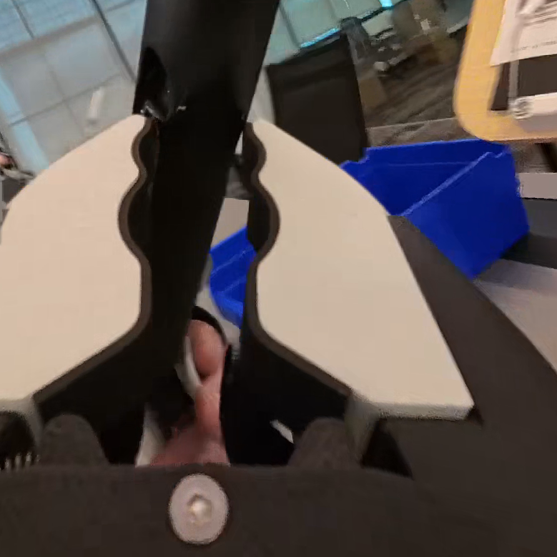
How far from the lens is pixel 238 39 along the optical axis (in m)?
0.11

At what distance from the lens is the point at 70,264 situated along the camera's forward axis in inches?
3.12

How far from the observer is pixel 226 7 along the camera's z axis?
0.10 m

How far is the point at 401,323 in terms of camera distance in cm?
8.1

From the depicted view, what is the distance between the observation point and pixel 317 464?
6.4cm

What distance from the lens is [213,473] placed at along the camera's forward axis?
5.8 centimetres

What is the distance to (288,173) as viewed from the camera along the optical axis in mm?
104

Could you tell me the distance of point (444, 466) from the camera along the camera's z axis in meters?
0.07
